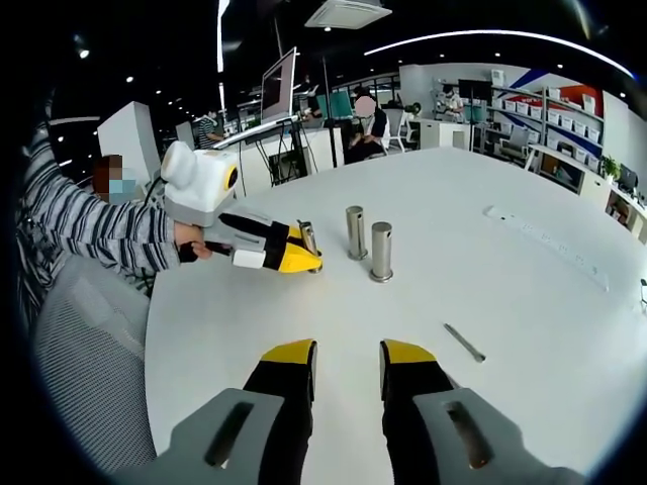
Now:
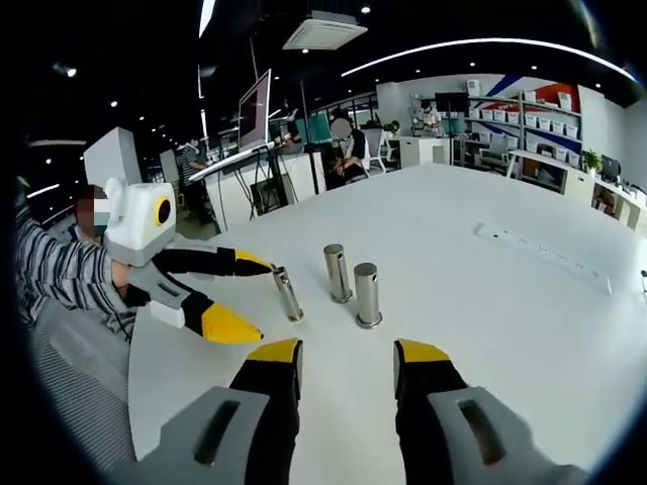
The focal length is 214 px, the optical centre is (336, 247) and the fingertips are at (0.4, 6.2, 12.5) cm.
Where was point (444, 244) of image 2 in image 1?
[454, 220]
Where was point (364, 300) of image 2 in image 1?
[378, 256]
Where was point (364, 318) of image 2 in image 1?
[377, 273]
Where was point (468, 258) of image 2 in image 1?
[476, 235]
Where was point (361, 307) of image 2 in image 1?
[375, 263]
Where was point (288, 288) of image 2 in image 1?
[312, 241]
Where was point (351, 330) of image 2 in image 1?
[364, 284]
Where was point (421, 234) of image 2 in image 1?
[434, 209]
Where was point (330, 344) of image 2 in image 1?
[343, 297]
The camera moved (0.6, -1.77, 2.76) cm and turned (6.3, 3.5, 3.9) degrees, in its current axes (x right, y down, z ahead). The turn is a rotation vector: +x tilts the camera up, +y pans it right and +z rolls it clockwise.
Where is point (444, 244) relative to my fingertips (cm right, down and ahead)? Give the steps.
Same point in image 1: (454, 220)
Lens distortion: too large to triangulate
Estimated depth ≈ 30.2 cm
Right of the camera ≈ 16.7 cm
Down from the camera ≈ -0.5 cm
Offset = (right, down, depth) − fingertips = (16.7, -0.5, 30.2) − (0.4, 6.2, 12.5) = (16.3, -6.7, 17.7) cm
Between the fingers? no
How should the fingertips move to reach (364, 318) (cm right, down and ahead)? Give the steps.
Same point in image 1: (377, 273)
Lens distortion: too large to triangulate
Estimated depth ≈ 19.4 cm
Right of the camera ≈ 2.6 cm
Down from the camera ≈ 6.8 cm
Offset = (right, down, depth) − fingertips = (2.6, 6.8, 19.4) − (0.4, 6.2, 12.5) = (2.2, 0.6, 6.9) cm
Between the fingers? no
